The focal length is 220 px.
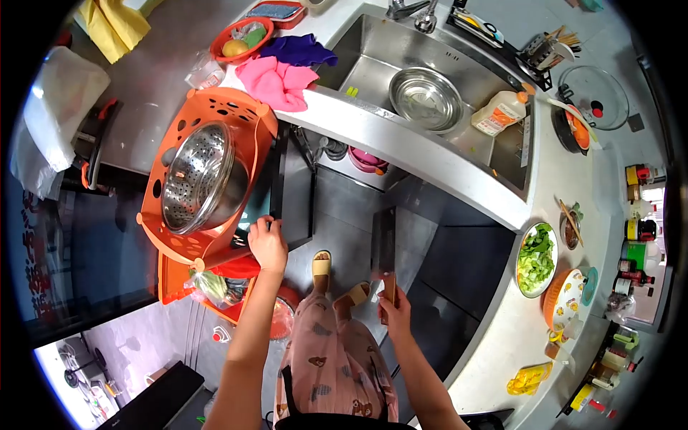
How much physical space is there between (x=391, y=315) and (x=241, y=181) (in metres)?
0.47

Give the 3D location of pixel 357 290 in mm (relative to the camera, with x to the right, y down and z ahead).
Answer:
(75, 417, 1196)

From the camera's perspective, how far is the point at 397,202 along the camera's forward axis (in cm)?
126.6

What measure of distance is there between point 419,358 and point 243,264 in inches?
22.48

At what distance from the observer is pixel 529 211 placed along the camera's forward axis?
1.512ft

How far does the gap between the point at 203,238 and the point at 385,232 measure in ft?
1.72

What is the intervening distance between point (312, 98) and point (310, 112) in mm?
40

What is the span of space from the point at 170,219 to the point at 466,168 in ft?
2.50

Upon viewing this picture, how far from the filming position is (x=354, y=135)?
1.514ft

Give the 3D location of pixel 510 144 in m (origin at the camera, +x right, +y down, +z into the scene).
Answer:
(0.612, -0.268, 0.609)

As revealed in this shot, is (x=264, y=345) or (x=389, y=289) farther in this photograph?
(x=389, y=289)

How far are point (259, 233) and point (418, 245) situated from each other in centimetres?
101.0

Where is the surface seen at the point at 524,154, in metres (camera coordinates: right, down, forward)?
(0.554, -0.192, 0.487)

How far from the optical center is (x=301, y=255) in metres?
1.24

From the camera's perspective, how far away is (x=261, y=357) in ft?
1.11

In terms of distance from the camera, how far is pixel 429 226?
1.25m

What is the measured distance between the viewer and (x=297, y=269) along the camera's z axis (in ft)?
4.05

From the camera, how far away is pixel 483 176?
1.508ft

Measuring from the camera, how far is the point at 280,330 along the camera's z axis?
3.238 feet
